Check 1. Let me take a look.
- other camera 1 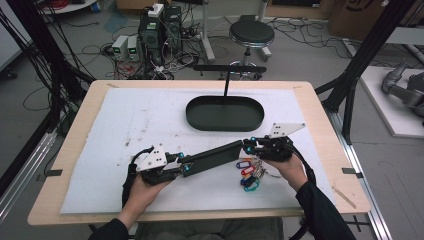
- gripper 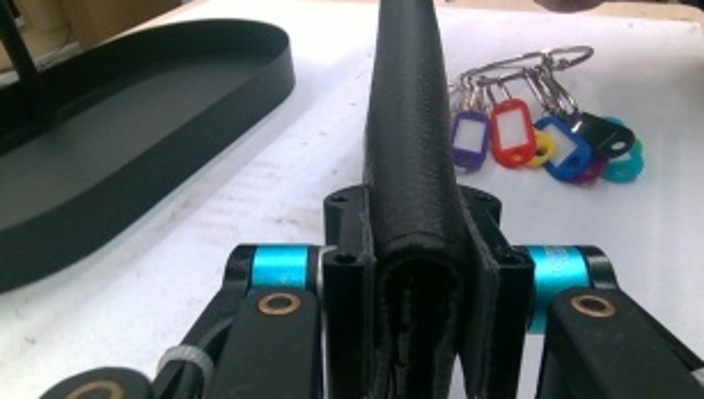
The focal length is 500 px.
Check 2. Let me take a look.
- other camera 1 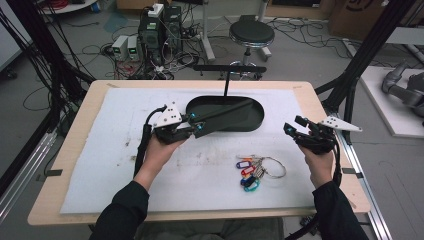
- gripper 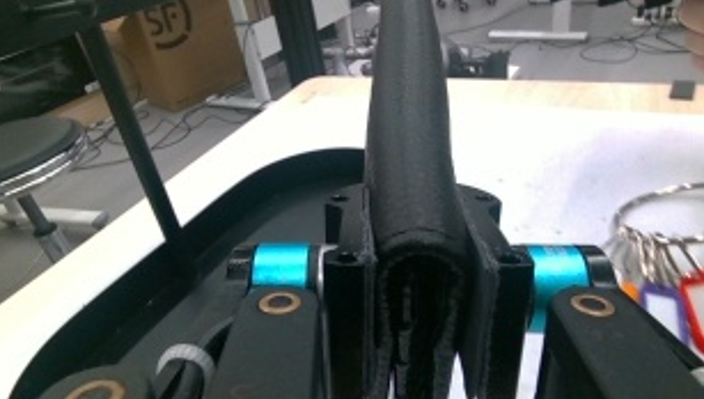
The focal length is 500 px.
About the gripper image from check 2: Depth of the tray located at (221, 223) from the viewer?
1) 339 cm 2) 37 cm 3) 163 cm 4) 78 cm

2

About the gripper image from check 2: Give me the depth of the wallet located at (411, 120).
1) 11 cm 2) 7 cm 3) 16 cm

1

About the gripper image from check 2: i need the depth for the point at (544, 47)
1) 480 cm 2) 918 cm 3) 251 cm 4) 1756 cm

3

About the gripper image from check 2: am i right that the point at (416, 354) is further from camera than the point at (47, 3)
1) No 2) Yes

1

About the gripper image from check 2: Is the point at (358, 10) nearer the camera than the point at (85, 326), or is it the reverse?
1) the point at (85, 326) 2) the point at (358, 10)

1

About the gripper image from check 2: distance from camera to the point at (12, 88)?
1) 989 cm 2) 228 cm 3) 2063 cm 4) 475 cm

2

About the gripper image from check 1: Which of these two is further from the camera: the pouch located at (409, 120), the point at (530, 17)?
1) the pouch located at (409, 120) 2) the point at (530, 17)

2

